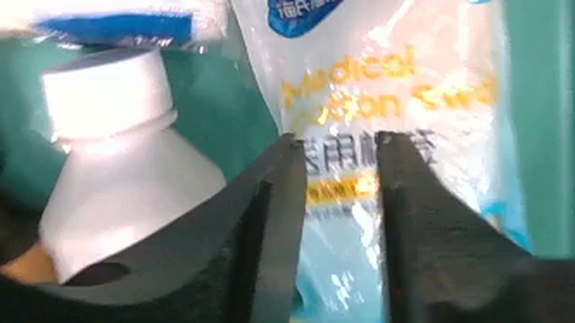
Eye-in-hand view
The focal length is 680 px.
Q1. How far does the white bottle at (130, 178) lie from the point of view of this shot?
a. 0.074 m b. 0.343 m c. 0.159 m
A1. c

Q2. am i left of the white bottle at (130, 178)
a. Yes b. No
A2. b

